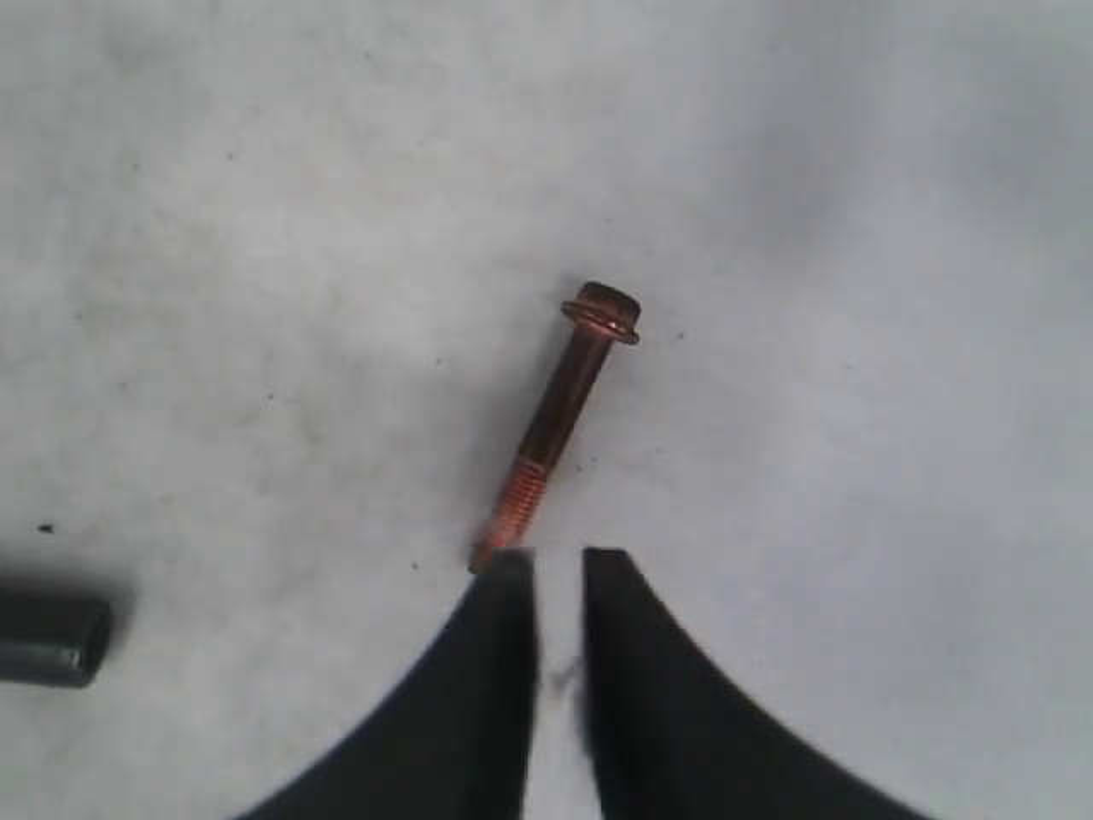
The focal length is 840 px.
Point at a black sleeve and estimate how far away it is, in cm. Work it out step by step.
Position in the image: (48, 636)
Edges: (49, 684), (57, 597)
Span in pixels = sqrt((57 - 49)^2 + (684 - 597)^2) = 87 px
Actual span ≈ 1.8 cm
Distance = focal length * actual span / span in pixels = 840 * 1.8 / 87 = 17.4 cm
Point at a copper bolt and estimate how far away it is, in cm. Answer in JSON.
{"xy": [566, 421], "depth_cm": 19.6}
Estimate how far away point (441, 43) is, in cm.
20.2
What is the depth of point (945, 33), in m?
0.23
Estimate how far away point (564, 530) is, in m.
0.20
